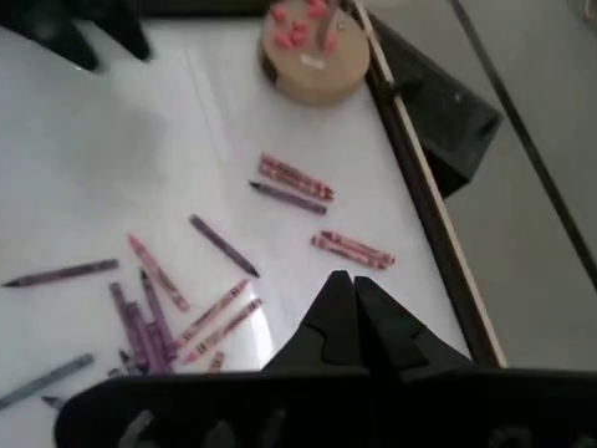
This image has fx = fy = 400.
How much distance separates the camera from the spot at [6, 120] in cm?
~42.9 cm
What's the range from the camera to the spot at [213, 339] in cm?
~39.6 cm
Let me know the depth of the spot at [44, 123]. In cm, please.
~43.8 cm
